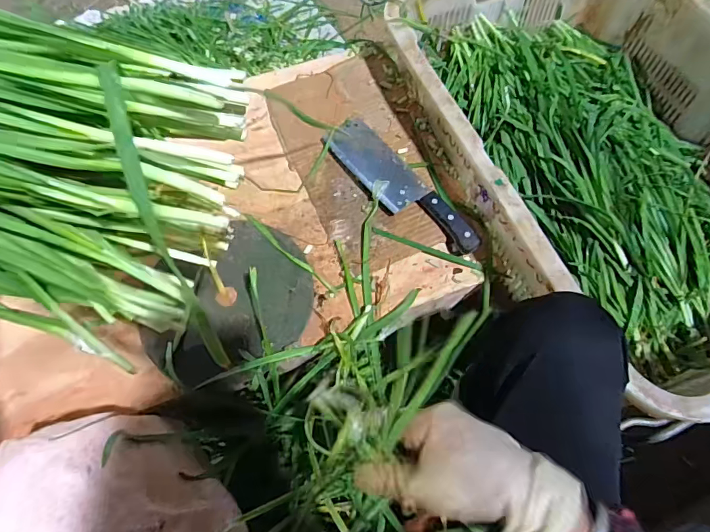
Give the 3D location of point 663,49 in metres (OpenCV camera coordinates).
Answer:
(0.505, -0.355, 0.660)

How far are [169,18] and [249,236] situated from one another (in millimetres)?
606

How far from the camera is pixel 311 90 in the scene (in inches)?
26.56

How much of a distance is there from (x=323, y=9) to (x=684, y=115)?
0.841 meters

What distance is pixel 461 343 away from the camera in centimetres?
31.9

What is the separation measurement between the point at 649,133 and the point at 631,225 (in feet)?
0.540

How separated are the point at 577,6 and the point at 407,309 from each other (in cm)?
67.6

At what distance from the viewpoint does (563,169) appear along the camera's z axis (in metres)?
0.598

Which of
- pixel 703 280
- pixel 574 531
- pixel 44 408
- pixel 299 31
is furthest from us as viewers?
pixel 299 31

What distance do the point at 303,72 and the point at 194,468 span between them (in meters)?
0.566

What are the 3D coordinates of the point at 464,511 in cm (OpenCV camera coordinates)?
(7.2, 15.7, 29.6)

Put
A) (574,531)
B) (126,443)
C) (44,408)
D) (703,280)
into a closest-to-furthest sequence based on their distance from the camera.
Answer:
(574,531) < (126,443) < (44,408) < (703,280)

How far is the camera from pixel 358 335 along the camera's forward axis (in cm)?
53.9

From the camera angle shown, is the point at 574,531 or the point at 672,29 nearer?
the point at 574,531

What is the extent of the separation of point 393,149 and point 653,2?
492 millimetres

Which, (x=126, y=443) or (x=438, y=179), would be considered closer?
(x=126, y=443)

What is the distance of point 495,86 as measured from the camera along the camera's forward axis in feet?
2.107

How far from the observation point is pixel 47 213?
0.266 metres

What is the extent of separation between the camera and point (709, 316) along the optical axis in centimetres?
58.8

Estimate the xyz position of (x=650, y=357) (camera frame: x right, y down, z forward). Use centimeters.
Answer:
(37.5, 11.4, 54.6)

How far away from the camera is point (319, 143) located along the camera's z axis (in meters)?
0.641

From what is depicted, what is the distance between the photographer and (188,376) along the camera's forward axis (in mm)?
546
